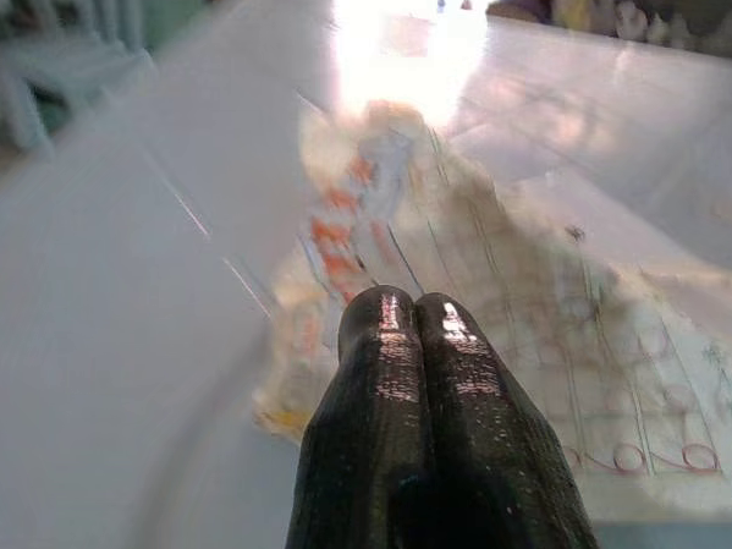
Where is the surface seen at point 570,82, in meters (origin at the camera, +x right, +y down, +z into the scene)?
(0.195, -0.183, 0.468)

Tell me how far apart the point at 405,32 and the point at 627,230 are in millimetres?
373

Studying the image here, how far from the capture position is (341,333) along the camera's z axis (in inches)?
3.39

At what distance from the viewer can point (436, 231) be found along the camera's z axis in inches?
5.47

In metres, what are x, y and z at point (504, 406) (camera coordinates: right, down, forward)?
(0.018, 0.017, 0.064)

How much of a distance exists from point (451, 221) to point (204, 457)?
0.293 feet

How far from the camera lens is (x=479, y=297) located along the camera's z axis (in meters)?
0.134

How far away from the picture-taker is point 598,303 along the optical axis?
4.58 inches

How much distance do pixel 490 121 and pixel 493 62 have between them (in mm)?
155

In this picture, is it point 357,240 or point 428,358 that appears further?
point 357,240

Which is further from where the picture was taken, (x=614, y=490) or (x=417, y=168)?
(x=417, y=168)

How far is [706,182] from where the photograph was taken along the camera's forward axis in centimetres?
32.7

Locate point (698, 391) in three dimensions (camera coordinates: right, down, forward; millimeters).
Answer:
(73, 26, 108)

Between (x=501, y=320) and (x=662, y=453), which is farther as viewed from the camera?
(x=501, y=320)

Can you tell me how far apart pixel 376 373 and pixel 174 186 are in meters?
0.201

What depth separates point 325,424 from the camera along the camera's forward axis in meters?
0.062

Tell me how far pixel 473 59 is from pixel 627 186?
24.5cm

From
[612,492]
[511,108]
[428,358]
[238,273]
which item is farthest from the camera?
[511,108]

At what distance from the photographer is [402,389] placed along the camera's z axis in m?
0.065

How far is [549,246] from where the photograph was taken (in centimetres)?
12.4

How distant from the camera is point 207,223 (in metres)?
0.216

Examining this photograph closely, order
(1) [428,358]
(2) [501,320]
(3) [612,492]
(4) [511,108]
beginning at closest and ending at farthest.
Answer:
(1) [428,358] < (3) [612,492] < (2) [501,320] < (4) [511,108]
